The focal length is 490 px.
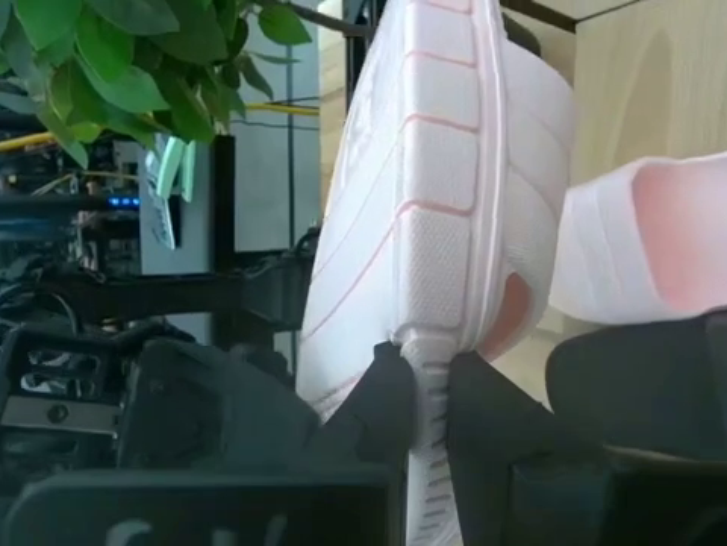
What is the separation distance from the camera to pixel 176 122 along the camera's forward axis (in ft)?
0.903

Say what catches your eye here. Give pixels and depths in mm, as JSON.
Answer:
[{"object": "sole", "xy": [424, 346], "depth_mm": 100}]

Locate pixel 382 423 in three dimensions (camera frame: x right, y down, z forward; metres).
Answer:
(0.003, 0.021, 0.069)

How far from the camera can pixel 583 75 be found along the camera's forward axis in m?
0.365

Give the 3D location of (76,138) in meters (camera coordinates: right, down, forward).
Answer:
(-0.159, -0.074, 0.276)

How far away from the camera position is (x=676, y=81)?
31.2 centimetres

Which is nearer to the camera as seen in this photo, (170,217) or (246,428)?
(246,428)

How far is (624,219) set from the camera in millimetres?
284

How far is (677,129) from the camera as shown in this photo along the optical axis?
0.313 meters

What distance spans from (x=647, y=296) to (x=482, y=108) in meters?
0.221

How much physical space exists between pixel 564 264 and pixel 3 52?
33.2cm

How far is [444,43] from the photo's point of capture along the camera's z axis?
0.121m

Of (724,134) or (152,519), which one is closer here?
(152,519)

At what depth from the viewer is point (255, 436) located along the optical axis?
0.160 meters

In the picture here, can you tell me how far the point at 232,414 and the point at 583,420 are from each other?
0.917ft

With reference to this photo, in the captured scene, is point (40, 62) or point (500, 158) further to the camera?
point (40, 62)

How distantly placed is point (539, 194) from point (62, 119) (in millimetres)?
252

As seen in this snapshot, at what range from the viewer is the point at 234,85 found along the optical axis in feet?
0.930
